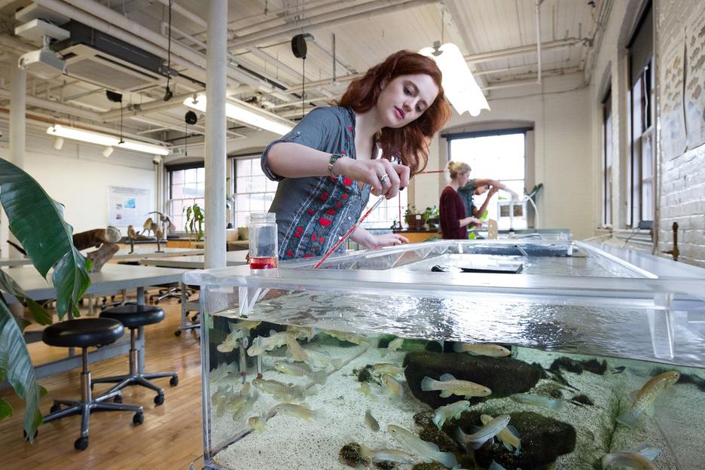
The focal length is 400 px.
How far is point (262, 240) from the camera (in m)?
0.82
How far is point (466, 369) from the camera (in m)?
0.60
